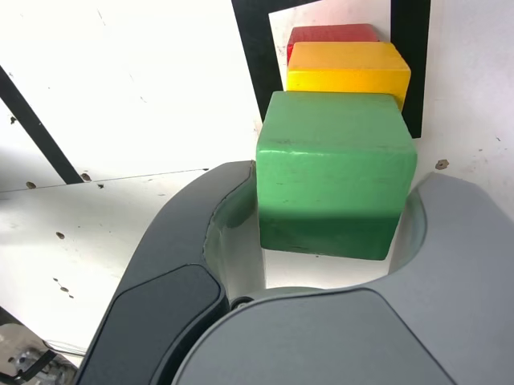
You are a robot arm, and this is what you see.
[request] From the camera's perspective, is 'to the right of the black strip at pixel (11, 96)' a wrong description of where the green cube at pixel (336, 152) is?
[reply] No.
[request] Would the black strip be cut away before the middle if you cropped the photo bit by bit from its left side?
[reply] Yes.
